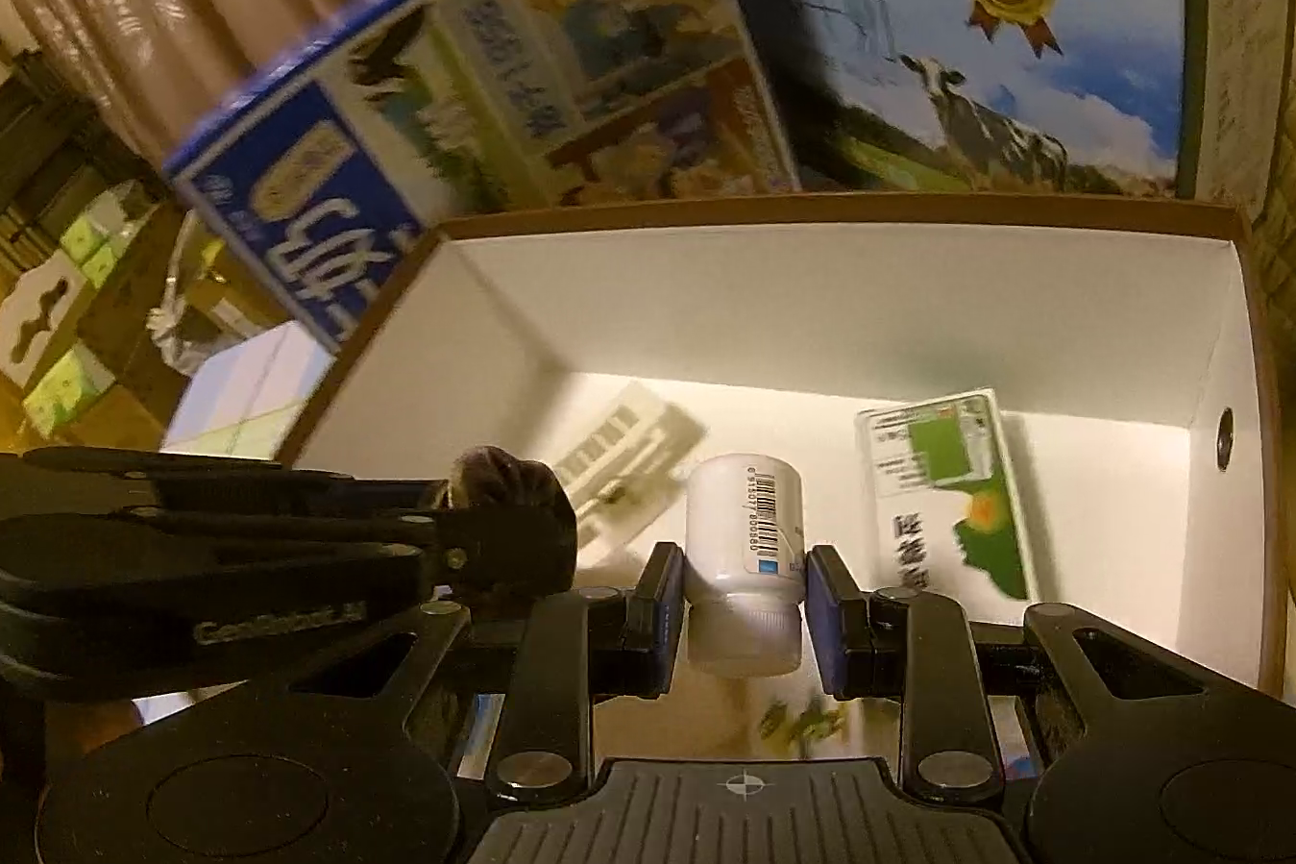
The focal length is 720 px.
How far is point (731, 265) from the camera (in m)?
0.277
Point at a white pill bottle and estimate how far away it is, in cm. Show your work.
Location: (745, 543)
Opposite edges: (744, 454), (744, 678)
Span in the image = 678 − 454 = 224 px
Real span ≈ 4.5 cm
Distance from the camera = focal length × real span ÷ span in the image = 720 × 4.5 ÷ 224 = 14.5 cm
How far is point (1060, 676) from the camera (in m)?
0.072
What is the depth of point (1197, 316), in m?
0.207
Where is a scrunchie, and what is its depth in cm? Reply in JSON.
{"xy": [505, 484], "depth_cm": 18.5}
